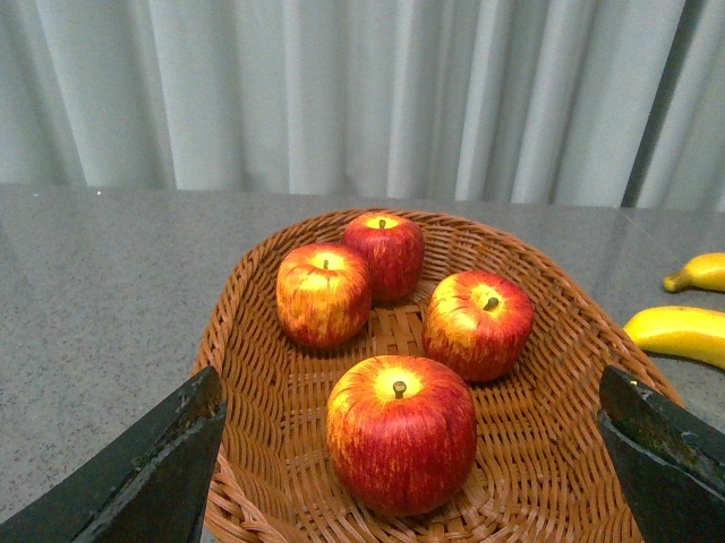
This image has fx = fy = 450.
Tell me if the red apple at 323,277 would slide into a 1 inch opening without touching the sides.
no
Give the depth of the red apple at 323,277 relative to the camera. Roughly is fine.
12 inches
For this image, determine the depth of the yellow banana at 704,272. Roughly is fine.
17 inches
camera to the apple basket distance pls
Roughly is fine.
9 inches
